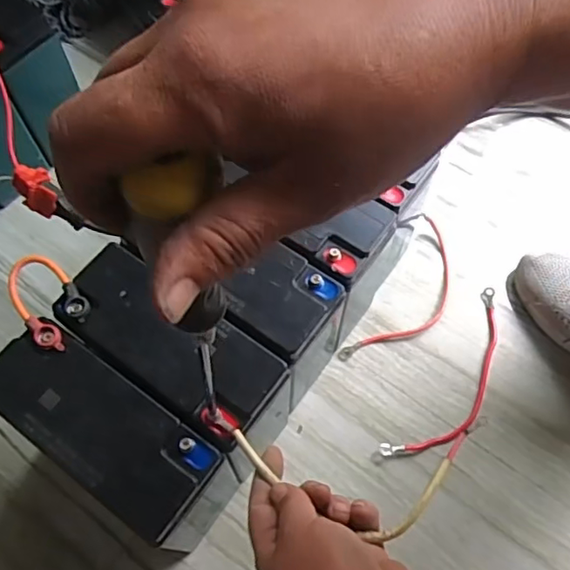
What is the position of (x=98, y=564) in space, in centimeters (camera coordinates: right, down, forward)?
(-17.1, 25.6, 52.4)

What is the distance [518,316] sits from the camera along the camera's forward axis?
25.16 inches

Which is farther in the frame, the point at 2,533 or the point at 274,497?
the point at 2,533

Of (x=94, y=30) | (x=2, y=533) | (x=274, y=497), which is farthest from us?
(x=94, y=30)

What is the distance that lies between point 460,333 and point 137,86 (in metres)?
0.53

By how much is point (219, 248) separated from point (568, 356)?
0.55 m

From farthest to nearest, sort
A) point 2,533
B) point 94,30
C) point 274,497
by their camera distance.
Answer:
point 94,30
point 2,533
point 274,497

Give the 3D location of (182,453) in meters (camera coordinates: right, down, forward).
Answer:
(-0.072, 0.118, 0.401)

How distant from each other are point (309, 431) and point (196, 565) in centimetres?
16.3

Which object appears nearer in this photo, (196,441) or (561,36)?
(561,36)

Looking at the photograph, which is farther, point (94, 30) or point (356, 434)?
point (94, 30)

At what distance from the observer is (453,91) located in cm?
16.6

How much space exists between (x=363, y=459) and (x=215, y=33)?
1.617ft

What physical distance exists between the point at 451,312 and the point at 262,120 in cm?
52.8

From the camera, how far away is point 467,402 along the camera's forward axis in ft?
1.96

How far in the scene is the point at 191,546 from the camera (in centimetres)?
53.3

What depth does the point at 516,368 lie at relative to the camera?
24.01 inches

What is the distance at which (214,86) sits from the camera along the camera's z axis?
151mm

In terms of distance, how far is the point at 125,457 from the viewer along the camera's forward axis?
395 mm

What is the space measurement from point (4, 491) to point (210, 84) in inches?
21.10

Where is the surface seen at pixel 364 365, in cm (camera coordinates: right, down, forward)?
(8.4, 8.5, 61.2)

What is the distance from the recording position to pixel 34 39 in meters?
0.60

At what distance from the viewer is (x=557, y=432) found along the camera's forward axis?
0.58 meters
